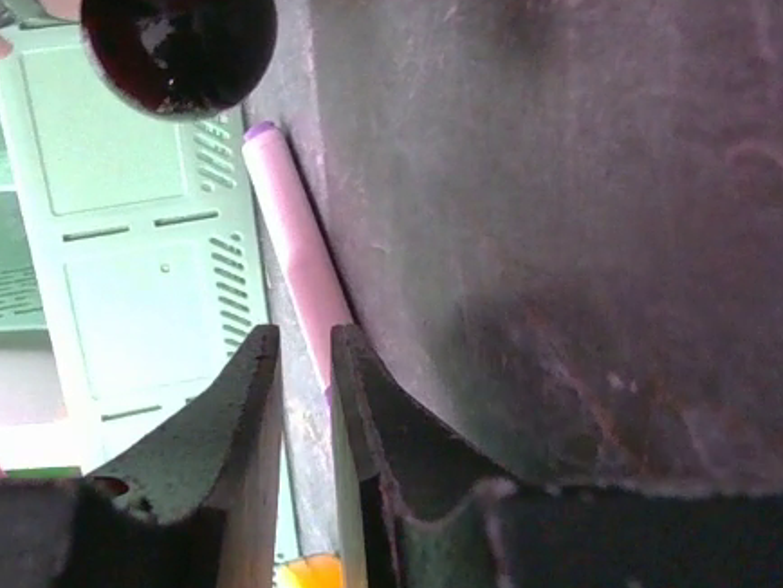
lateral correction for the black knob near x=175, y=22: left
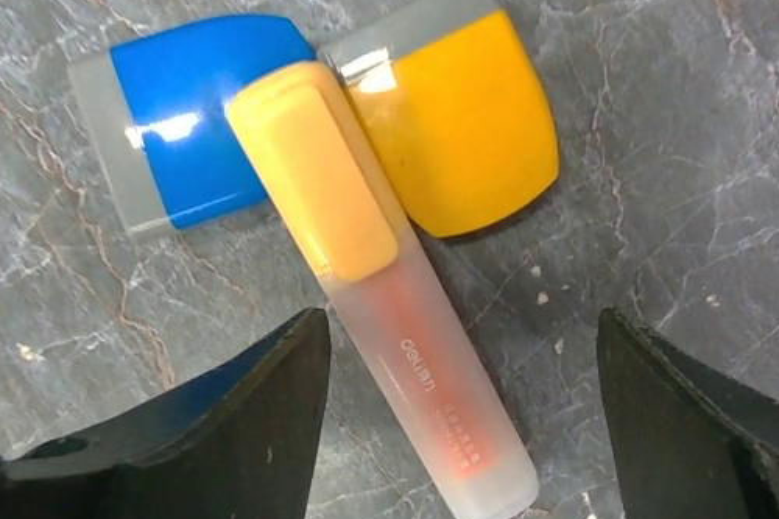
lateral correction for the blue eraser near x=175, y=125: left
